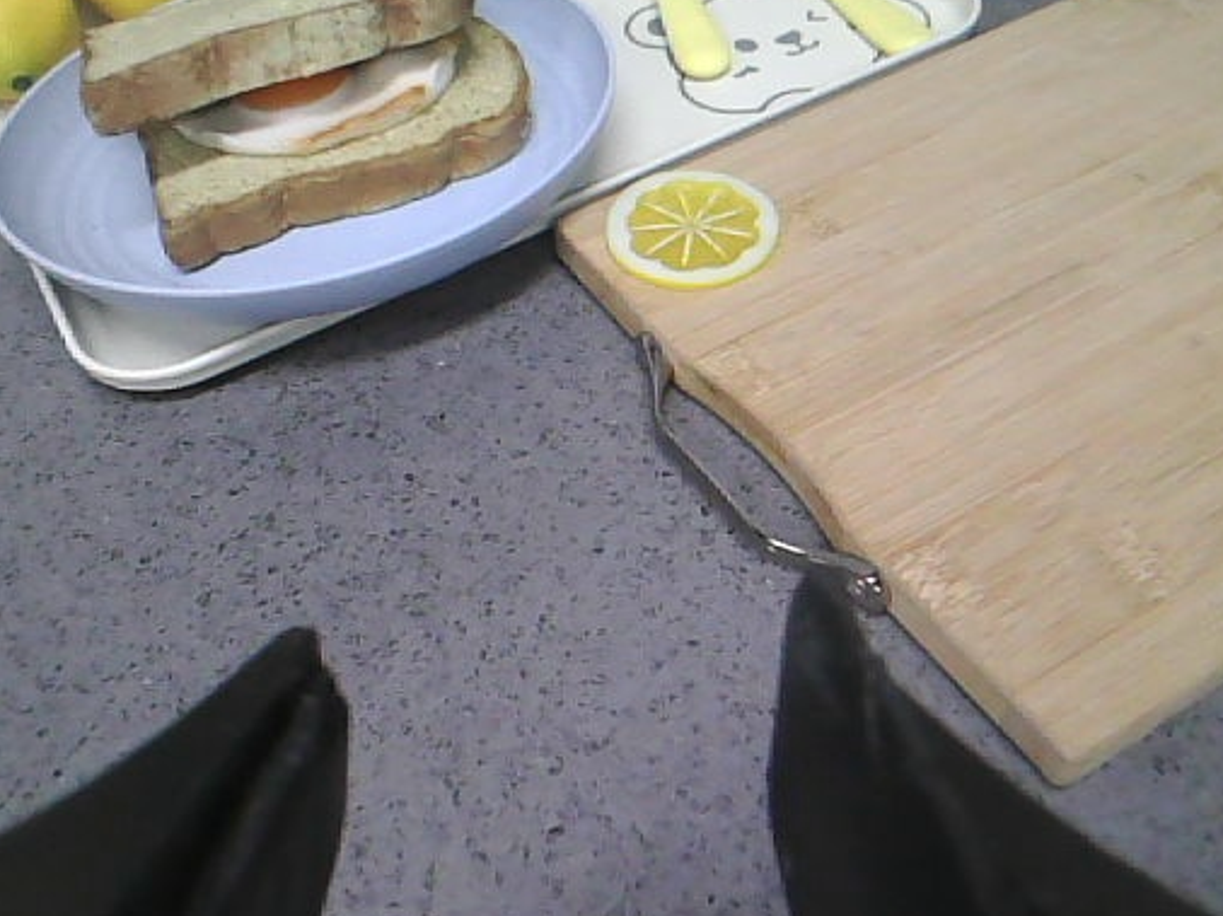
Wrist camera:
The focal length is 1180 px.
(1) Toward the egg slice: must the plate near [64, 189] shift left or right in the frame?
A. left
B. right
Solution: B
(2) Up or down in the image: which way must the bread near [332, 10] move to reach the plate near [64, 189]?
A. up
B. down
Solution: B
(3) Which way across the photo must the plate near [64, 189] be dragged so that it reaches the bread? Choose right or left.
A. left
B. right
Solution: B
